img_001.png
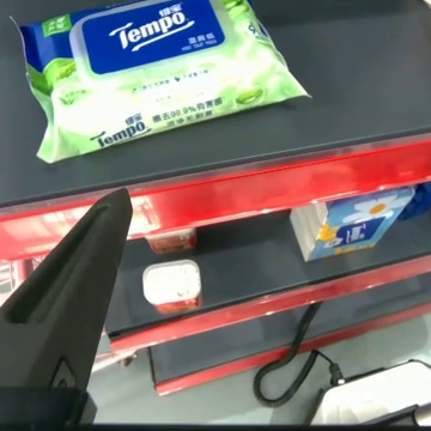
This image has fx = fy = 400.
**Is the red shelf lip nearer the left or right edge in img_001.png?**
left

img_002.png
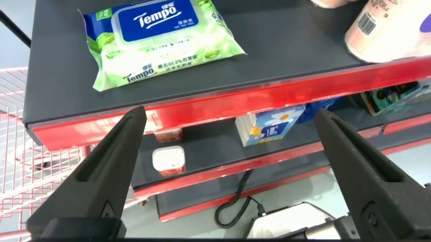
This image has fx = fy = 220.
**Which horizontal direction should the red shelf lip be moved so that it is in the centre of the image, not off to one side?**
right

